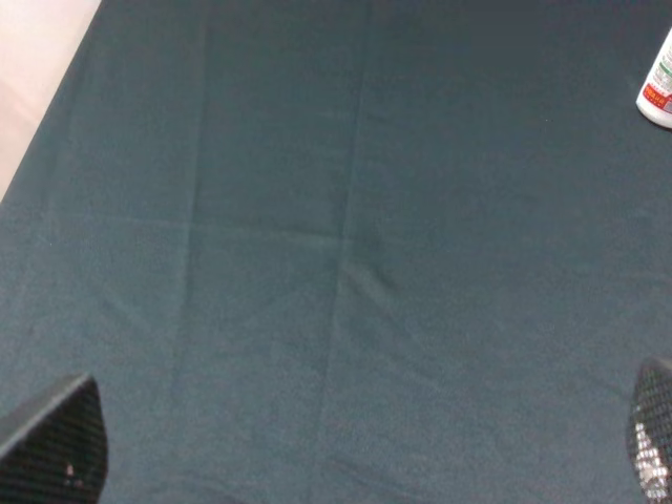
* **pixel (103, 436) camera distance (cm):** 12.0
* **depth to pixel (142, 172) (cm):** 45.3
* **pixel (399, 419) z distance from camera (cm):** 36.0
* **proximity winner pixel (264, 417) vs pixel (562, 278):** pixel (264, 417)
